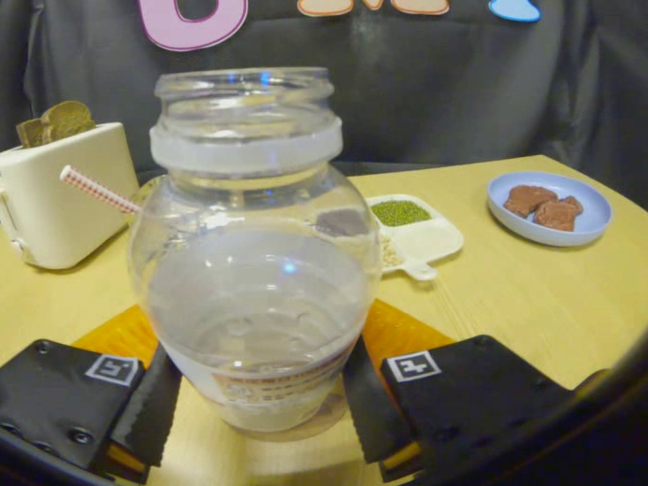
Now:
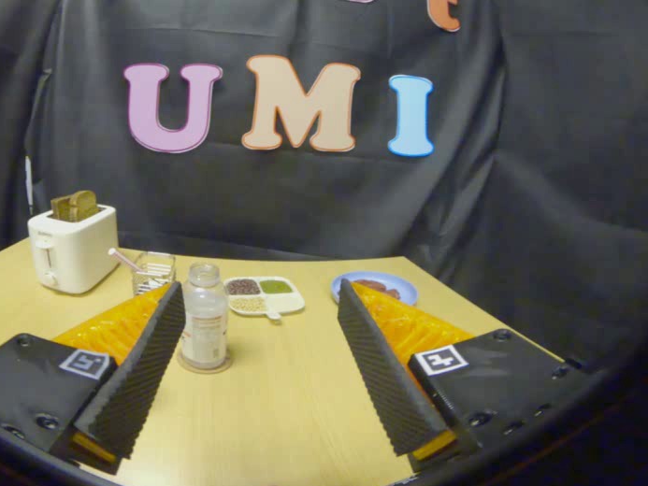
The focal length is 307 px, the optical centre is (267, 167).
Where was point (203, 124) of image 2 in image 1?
[239, 1]
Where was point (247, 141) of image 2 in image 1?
[306, 7]
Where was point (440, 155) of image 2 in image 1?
[550, 23]
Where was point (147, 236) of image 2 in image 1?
hidden
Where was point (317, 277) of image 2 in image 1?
[453, 190]
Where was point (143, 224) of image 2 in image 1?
hidden
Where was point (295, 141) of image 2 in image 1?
[372, 2]
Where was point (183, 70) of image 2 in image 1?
out of view
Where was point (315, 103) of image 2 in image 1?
out of view
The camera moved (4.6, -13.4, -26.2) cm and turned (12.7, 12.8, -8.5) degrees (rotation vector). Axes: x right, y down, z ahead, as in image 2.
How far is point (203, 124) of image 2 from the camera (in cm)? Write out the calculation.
Same point in image 1: (239, 1)
Lens distortion: too large to triangulate
Depth by eye ≈ 85.7 cm
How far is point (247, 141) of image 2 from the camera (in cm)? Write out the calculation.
Same point in image 1: (306, 7)
Lens distortion: too large to triangulate
Depth by eye ≈ 86.0 cm
